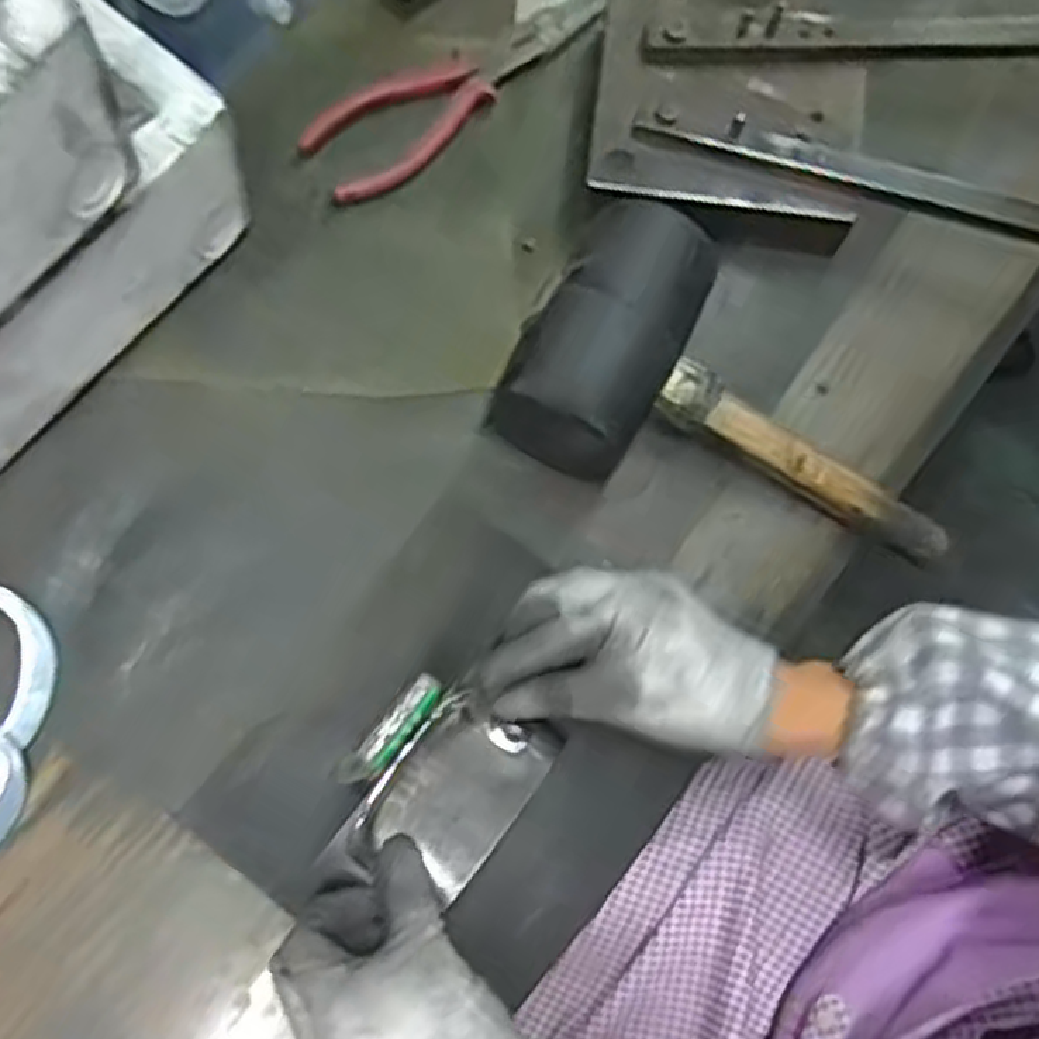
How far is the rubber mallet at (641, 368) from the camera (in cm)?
50.8
